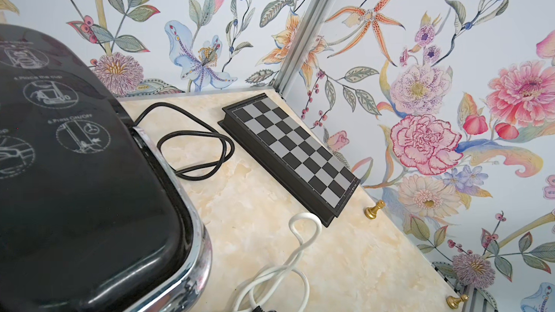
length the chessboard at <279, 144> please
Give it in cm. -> ~31.3 centimetres.
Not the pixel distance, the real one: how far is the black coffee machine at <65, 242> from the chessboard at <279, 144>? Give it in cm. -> ~47.0 centimetres.
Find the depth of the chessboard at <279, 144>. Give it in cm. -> ~54.9 centimetres.
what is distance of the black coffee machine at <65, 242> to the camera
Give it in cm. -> ~10.3 centimetres.
